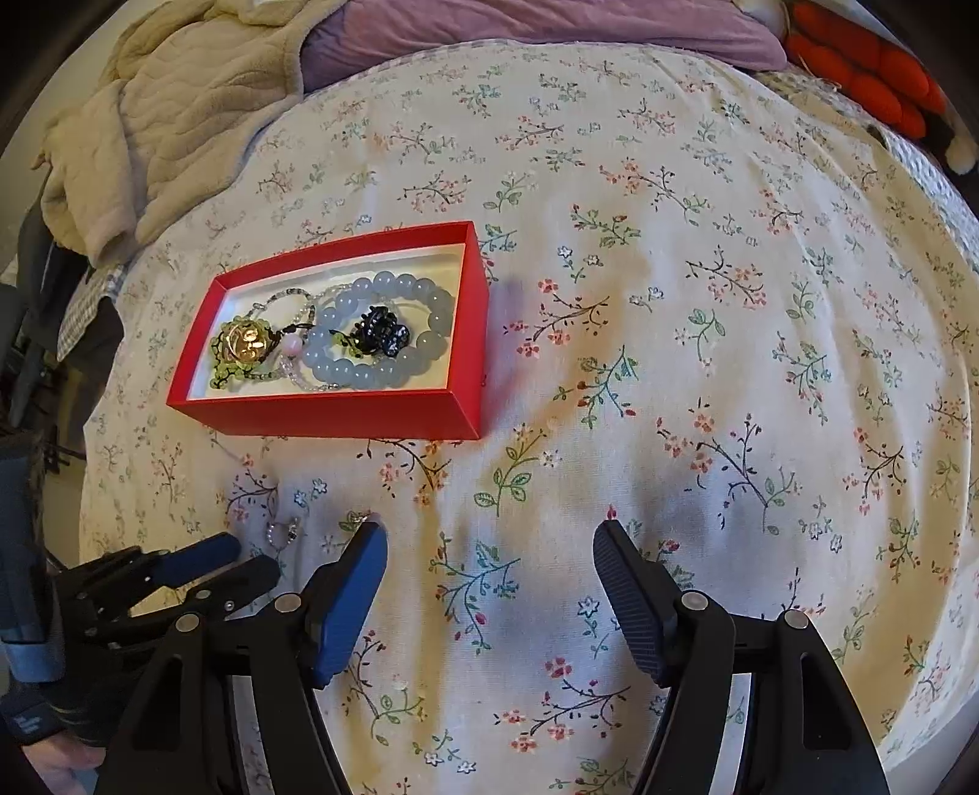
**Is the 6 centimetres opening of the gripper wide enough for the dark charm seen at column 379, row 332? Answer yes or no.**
yes

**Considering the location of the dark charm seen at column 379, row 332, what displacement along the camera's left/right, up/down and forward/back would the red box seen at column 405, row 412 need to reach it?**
left by 2 centimetres; up by 4 centimetres; forward by 1 centimetre

